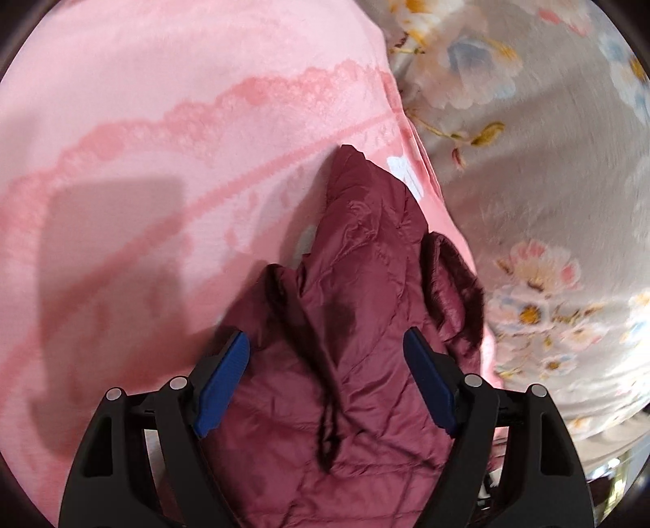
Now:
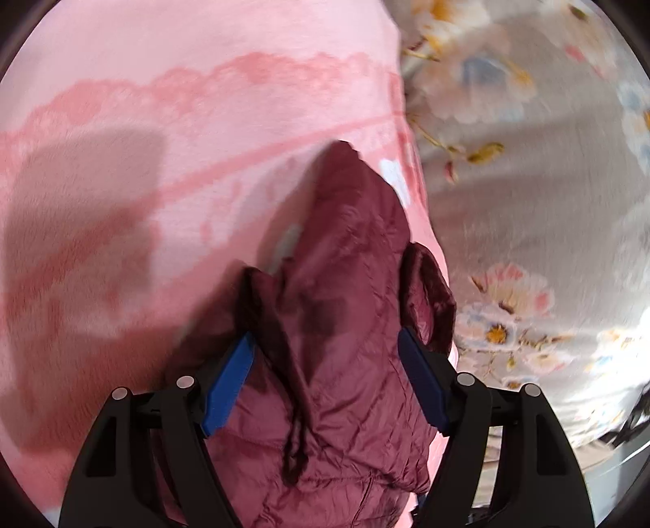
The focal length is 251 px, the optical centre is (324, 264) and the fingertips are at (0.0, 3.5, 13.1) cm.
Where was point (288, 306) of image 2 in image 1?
[310, 296]
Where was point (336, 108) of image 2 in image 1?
[333, 116]
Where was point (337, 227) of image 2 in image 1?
[348, 221]
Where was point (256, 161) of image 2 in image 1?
[268, 174]
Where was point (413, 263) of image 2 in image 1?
[433, 251]
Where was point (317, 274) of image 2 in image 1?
[333, 264]
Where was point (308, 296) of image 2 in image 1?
[328, 285]
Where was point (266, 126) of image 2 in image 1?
[272, 142]
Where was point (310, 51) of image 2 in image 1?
[300, 68]
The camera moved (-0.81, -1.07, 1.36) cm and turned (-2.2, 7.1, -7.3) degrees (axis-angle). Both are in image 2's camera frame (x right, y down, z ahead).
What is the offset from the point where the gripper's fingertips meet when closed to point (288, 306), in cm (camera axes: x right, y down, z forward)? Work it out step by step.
Match in image 1: (310, 296)
Lens distortion: small
Without the rotation = (310, 296) rotated by (2.2, -7.1, 7.3) degrees = (275, 283)
Shift in y = 283 - 306 = -23 px
Pixels from centre = 283 - 264 = 19 px
Depth = (focal length · move down - pixels from centre · move ahead) / shift = (251 · (-1.07) - 19 · 1.36) / (-23) = (-268.57 - 25.84) / (-23) = -294.41 / (-23) = 12.8 cm
Right of the camera = (x - centre x) · depth / focal length = (288 - 324) · 12.8 / 251 = -1.8 cm
Down from the camera = (y - centre y) · depth / focal length = (306 - 264) · 12.8 / 251 = 2.1 cm
From the fingertips = (right, down, depth) - fingertips = (-1.8, 2.1, 12.8) - (0.0, 3.5, 13.1) = (-1.8, -1.4, -0.3) cm
Would the fingertips close on that exact spot? maybe
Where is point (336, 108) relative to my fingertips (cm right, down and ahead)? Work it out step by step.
Match in image 1: (333, 116)
Lens distortion: too large to triangulate
Depth ≈ 18.7 cm
Right of the camera ≈ 1.0 cm
Down from the camera ≈ -13.5 cm
From the fingertips = (right, down, depth) - fingertips = (1.0, -13.5, 18.7) - (0.0, 3.5, 13.1) = (1.0, -17.0, 5.6) cm
Would the fingertips close on that exact spot? no
